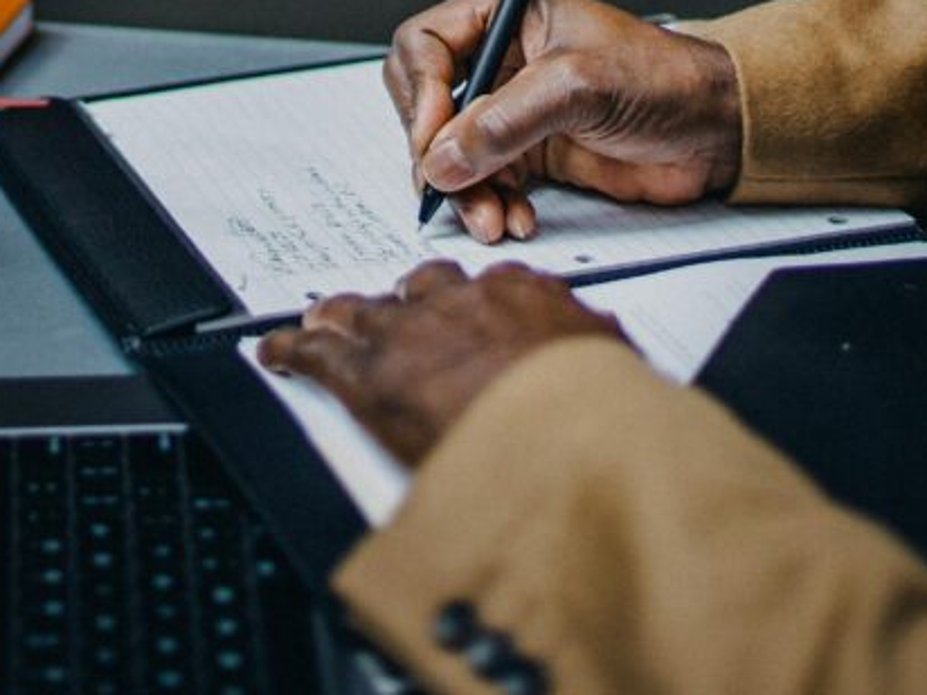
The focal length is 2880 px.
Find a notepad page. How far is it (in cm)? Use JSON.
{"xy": [356, 194], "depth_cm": 102.9}
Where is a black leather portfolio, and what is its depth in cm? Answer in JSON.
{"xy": [795, 369], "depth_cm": 90.3}
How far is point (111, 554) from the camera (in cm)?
85.2
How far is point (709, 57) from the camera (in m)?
1.050
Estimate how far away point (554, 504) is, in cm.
78.8
